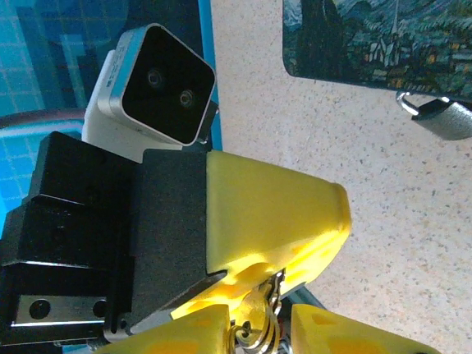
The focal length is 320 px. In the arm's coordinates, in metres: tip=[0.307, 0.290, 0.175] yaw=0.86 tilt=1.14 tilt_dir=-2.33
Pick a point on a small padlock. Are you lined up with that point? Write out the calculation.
Small padlock: pixel (450, 118)
Where the gripper would land if lowered vertically: (268, 317)
Gap right in the picture ≈ -0.053 m (measured parallel to the ground, though from here the point appears right of the landing spot)
Gap up in the picture ≈ 0.039 m
Picture right, in the arm's axes = (cos(yaw), sin(yaw)) = (cos(0.86), sin(0.86)) = (0.652, 0.758)
Picture up, in the arm's axes = (-sin(yaw), cos(yaw)) = (-0.758, 0.652)
Move = gap right · picture right + gap up · picture up = -0.053 · (0.652, 0.758) + 0.039 · (-0.758, 0.652) = (-0.064, -0.015) m
New position = tip + move = (0.307, 0.290) + (-0.064, -0.015) = (0.243, 0.275) m
Length of the move = √((-0.064)² + (-0.015)²) = 0.066 m
Lined up (within 0.02 m)? 0.066 ≥ 0.02, so no
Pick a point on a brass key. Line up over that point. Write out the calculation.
Brass key: pixel (262, 305)
Where the gripper would land if lowered vertically: (268, 317)
Gap right in the picture ≈ -0.006 m
Gap up in the picture ≈ -0.001 m
Picture right, in the arm's axes = (cos(yaw), sin(yaw)) = (cos(0.86), sin(0.86)) = (0.652, 0.758)
Picture up, in the arm's axes = (-sin(yaw), cos(yaw)) = (-0.758, 0.652)
Move = gap right · picture right + gap up · picture up = -0.006 · (0.652, 0.758) + (-0.001) · (-0.758, 0.652) = (-0.003, -0.005) m
New position = tip + move = (0.307, 0.290) + (-0.003, -0.005) = (0.304, 0.285) m
Length of the move = √((-0.003)² + (-0.005)²) = 0.006 m
Lined up to begin with (within 0.02 m)? 0.006 < 0.02, so yes
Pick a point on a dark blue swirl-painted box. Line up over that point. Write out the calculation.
Dark blue swirl-painted box: pixel (403, 41)
Where the gripper would land if lowered vertically: (268, 317)
Gap right in the picture ≈ -0.045 m (measured parallel to the ground, though from here the point appears right of the landing spot)
Gap up in the picture ≈ 0.076 m
Picture right, in the arm's axes = (cos(yaw), sin(yaw)) = (cos(0.86), sin(0.86)) = (0.652, 0.758)
Picture up, in the arm's axes = (-sin(yaw), cos(yaw)) = (-0.758, 0.652)
Move = gap right · picture right + gap up · picture up = -0.045 · (0.652, 0.758) + 0.076 · (-0.758, 0.652) = (-0.087, 0.015) m
New position = tip + move = (0.307, 0.290) + (-0.087, 0.015) = (0.220, 0.305) m
Length of the move = √((-0.087)² + 0.015²) = 0.088 m
Lined up to begin with (within 0.02 m)? 0.088 ≥ 0.02, so no
